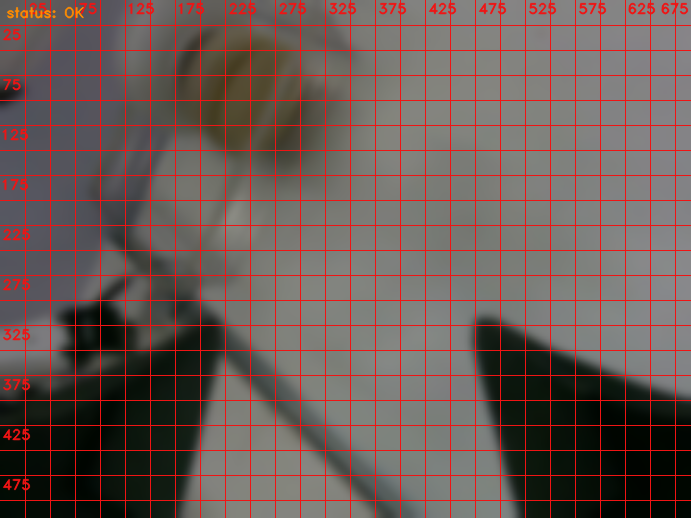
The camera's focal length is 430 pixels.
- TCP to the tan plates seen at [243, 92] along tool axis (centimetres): 37.7
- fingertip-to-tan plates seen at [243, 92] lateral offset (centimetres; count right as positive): -11.5
